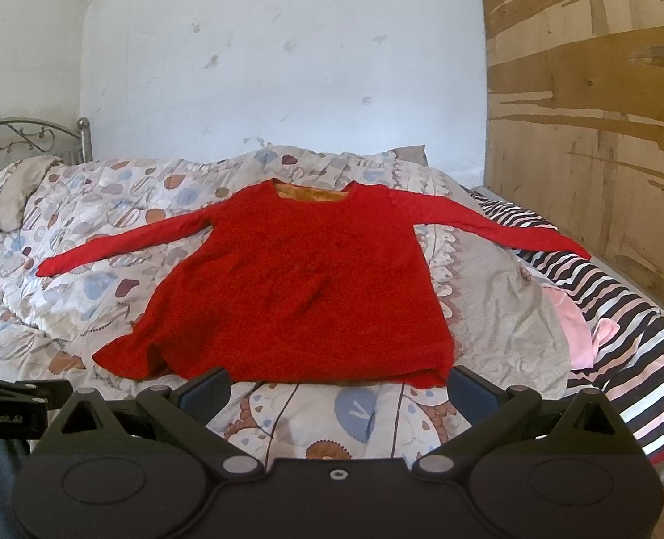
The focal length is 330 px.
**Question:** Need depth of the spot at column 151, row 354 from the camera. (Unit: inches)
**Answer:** 10.2 in

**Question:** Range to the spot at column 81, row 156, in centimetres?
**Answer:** 155.8 cm

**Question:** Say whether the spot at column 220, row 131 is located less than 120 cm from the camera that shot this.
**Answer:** no

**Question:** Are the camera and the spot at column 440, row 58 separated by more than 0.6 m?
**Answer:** yes

